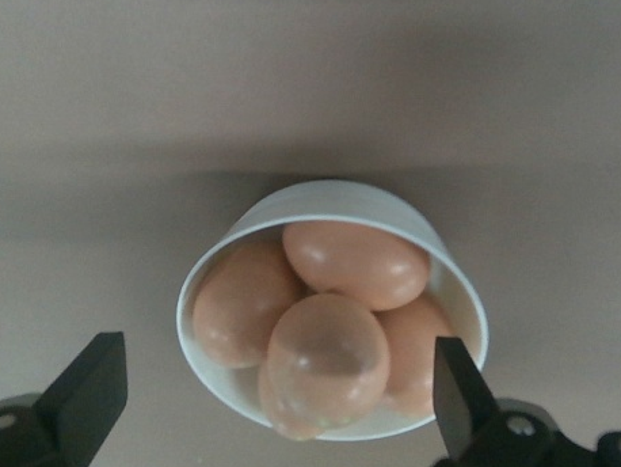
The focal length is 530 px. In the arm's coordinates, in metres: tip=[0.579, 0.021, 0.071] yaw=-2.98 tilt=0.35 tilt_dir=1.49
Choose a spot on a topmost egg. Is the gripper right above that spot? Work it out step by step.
Topmost egg: pixel (330, 353)
Spot straight below the gripper: (297, 276)
Gap right in the picture ≈ 0.014 m
Gap up in the picture ≈ -0.016 m
Picture right, in the arm's axes = (cos(yaw), sin(yaw)) = (cos(-2.98), sin(-2.98)) = (-0.987, -0.161)
Picture up, in the arm's axes = (-sin(yaw), cos(yaw)) = (0.161, -0.987)
Move = gap right * picture right + gap up * picture up = 0.014 * (-0.987, -0.161) + (-0.016) * (0.161, -0.987) = (-0.016, 0.014) m
Target = tip + move = (0.579, 0.021) + (-0.016, 0.014) = (0.563, 0.035) m
Distance to move = sqrt((-0.016)^2 + 0.014^2) = 0.021 m
Lined up (within 0.02 m)? 0.021 >= 0.02, so no
